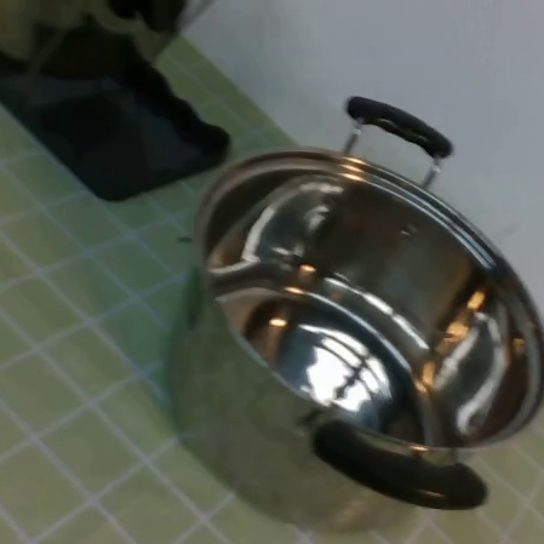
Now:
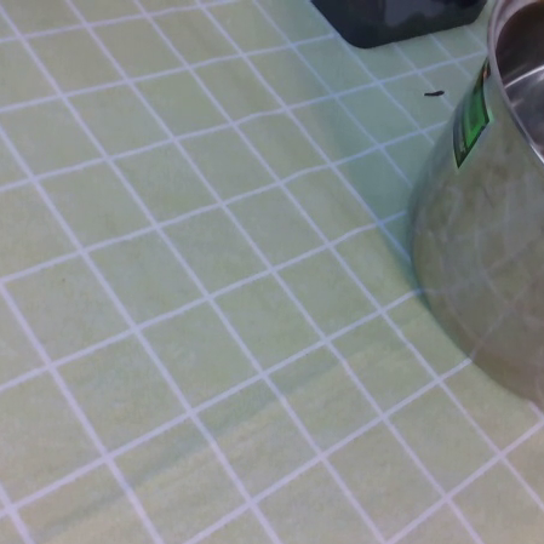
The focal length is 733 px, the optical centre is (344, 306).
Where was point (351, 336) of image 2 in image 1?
[117, 489]
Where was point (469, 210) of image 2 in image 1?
[208, 369]
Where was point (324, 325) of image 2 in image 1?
[90, 484]
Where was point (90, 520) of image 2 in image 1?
out of view
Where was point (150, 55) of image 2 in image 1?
out of view
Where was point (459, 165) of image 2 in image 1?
[191, 330]
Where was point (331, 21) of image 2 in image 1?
[82, 178]
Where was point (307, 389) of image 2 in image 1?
out of view
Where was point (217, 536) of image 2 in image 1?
out of view
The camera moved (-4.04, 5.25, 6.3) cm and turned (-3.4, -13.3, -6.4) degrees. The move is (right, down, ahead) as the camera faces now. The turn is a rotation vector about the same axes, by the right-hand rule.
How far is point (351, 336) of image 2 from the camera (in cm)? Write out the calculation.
Same point in image 1: (117, 489)
Lens distortion: small
Without the rotation = (117, 489) rotated by (3.4, 13.3, 6.4) degrees = (280, 421)
Disparity in y = 421 - 336 = 85 px
Pixels from centre = 421 - 306 = 115 px
Depth = (focal length × move down - pixels from centre × move ahead) / disparity = (733 × 5.25 - 115 × 6.3) / 85 = (3848.25 - 724.5) / 85 = 3123.75 / 85 = 36.8 cm
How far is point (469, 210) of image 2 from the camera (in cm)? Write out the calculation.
Same point in image 1: (208, 369)
Lens distortion: small
Without the rotation = (208, 369) rotated by (3.4, 13.3, 6.4) degrees = (376, 319)
Disparity in y = 319 - 210 = 109 px
Pixels from centre = 319 - 306 = 13 px
Depth = (focal length × move down - pixels from centre × move ahead) / disparity = (733 × 5.25 - 13 × 6.3) / 109 = (3848.25 - 81.9) / 109 = 3766.35 / 109 = 34.6 cm
